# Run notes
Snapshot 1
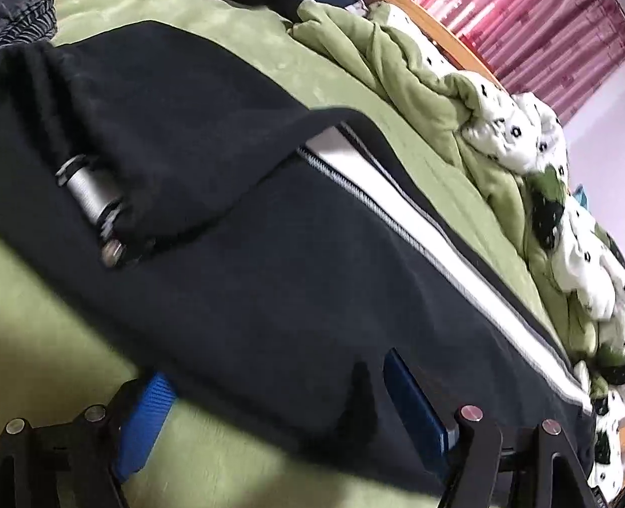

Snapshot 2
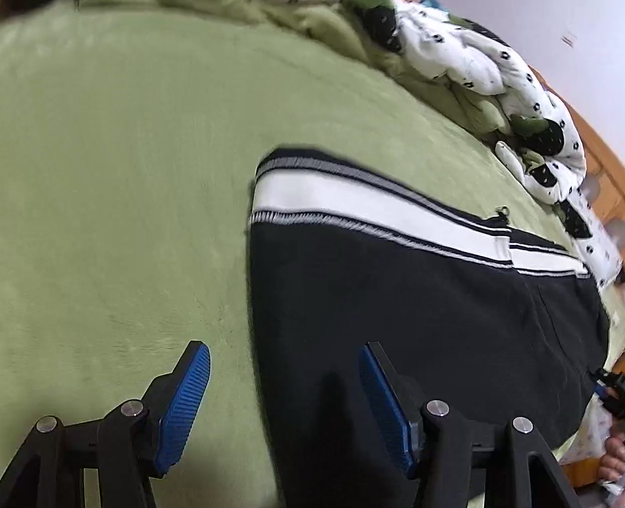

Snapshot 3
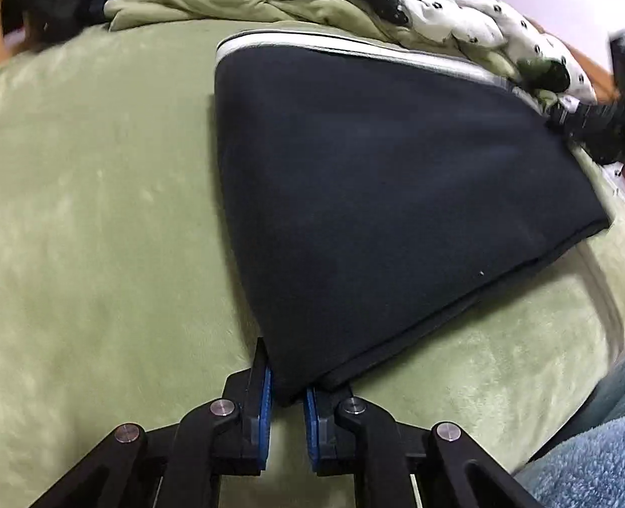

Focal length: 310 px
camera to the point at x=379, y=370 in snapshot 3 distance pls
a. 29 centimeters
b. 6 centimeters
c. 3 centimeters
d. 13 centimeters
d
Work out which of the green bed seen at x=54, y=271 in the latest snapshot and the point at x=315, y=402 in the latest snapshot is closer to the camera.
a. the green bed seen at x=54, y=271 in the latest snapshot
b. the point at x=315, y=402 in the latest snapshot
b
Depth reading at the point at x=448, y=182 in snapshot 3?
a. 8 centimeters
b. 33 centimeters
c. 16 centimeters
c
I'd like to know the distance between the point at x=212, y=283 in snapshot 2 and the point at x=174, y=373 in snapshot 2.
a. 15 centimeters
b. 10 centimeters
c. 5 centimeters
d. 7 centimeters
d
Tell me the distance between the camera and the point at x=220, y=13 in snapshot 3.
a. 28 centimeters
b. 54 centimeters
b
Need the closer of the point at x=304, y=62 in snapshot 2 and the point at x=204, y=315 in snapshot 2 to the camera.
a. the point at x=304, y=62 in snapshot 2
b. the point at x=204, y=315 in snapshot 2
b
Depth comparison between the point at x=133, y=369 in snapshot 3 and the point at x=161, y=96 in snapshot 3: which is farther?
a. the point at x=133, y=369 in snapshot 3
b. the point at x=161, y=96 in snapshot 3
b
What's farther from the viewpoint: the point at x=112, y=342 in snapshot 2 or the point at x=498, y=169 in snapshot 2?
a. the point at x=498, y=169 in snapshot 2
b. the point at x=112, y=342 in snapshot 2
a
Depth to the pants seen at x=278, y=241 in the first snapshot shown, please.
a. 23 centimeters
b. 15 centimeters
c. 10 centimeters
b
